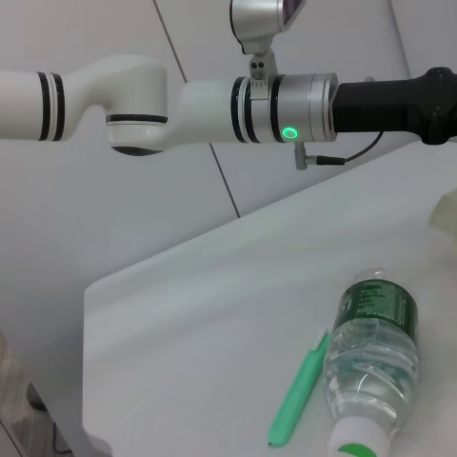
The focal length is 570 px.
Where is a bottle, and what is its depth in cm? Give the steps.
Location: (369, 371)
Endpoints: (325, 362), (418, 362)
Span in pixels = 418 - 325 = 93 px
Real span ~ 5.9 cm
Depth = focal length * real span / span in pixels = 570 * 5.9 / 93 = 36.2 cm
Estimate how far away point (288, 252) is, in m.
0.71
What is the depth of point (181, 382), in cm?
51.9
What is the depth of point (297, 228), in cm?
78.1
